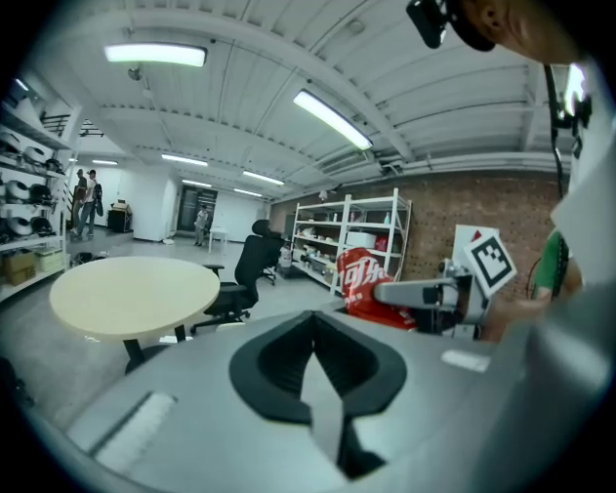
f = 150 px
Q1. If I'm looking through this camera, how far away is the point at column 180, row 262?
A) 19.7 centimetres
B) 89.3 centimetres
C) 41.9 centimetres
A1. B

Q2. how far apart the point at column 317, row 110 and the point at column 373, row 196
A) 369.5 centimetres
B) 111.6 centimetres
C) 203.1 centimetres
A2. C

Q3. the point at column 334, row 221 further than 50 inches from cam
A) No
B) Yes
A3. B

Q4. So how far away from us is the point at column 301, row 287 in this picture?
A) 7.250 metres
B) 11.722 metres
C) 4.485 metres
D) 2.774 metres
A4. D

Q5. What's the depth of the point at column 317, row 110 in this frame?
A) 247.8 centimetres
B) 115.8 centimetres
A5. B

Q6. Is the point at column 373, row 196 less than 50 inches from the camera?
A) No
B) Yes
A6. A

